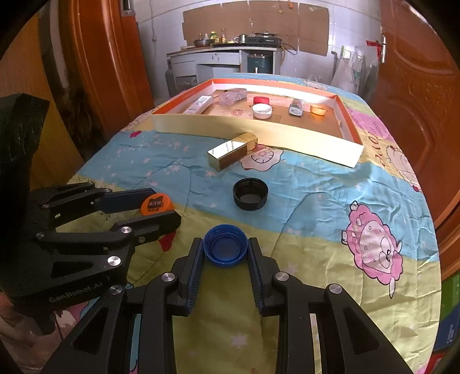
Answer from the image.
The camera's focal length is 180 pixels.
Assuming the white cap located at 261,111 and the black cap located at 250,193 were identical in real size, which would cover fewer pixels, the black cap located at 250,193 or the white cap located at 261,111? The white cap.
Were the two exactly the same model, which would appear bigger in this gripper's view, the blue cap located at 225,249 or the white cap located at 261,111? The blue cap.
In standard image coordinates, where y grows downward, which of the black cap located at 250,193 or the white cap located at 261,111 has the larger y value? The black cap.
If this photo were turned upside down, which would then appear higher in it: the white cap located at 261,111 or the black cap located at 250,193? The black cap.
